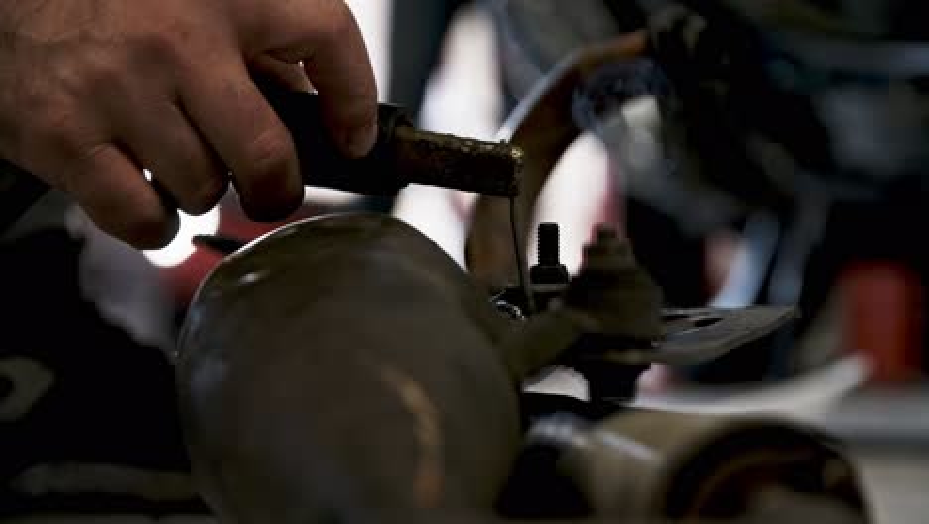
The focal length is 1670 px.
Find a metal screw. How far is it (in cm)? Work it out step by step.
Position in the image: (548, 257)
Endpoints: (546, 223), (550, 282)
Size in the image = sqrt((550 - 546)^2 + (282 - 223)^2) = 59 px
True size: about 1.8 cm
Depth = focal length * true size / size in the image = 1670 * 1.8 / 59 = 50.9 cm
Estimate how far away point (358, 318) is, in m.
0.375
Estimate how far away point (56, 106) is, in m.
0.459
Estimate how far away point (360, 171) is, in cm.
48.0
